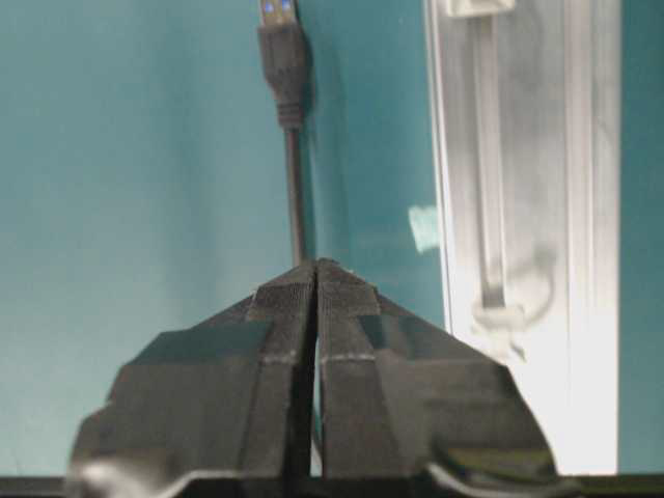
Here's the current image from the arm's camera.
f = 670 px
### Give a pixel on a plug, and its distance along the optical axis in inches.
(282, 53), 9.1 inches

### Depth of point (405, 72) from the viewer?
Approximately 9.6 inches.

